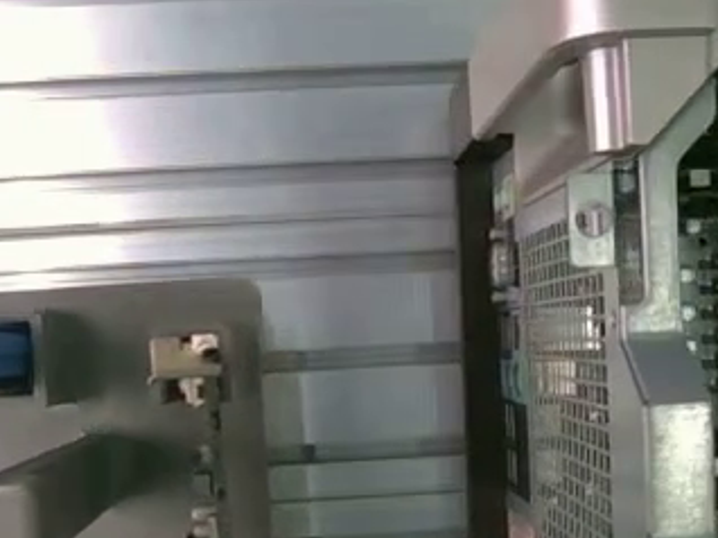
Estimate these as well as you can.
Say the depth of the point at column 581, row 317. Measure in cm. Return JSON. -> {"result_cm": 25.9}
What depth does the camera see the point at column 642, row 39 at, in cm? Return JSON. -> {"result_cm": 22.2}
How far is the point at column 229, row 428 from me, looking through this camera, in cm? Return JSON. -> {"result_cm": 36.7}
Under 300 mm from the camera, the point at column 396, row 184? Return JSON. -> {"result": false}
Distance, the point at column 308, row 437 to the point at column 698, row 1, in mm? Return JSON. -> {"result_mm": 229}
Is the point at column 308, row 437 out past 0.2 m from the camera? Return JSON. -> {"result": true}
